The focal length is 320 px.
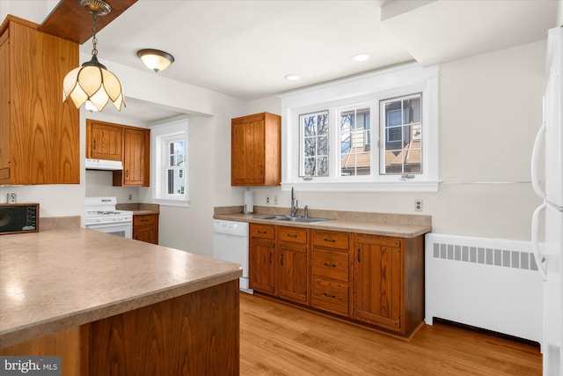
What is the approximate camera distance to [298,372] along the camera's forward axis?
208 cm

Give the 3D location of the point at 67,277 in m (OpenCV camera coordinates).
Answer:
(-0.76, 0.32, 1.12)

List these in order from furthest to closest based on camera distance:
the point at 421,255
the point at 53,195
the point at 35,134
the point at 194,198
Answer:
the point at 194,198, the point at 421,255, the point at 53,195, the point at 35,134

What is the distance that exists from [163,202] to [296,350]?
3560 mm

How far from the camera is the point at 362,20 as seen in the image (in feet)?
7.71

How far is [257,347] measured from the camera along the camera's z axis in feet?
7.91

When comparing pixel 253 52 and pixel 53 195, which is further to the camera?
pixel 253 52

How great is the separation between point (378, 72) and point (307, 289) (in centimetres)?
230

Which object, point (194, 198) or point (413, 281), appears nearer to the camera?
point (413, 281)

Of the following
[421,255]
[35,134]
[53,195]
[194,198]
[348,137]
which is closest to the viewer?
[35,134]

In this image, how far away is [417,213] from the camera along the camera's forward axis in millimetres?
3012

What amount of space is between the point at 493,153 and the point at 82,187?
3.42 m

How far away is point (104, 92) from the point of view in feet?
5.03

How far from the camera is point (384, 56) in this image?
9.75 ft

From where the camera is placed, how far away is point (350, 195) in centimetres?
347

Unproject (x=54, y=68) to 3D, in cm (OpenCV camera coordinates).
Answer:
(-149, -79, 208)

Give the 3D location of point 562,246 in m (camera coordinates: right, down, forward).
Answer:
(0.89, 0.19, 1.00)

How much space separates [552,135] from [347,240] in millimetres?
1817

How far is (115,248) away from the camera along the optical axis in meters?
1.66

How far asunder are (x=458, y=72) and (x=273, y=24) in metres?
1.70

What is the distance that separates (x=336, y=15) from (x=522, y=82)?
62.3 inches

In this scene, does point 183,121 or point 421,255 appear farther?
point 183,121

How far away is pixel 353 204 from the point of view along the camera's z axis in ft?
11.3
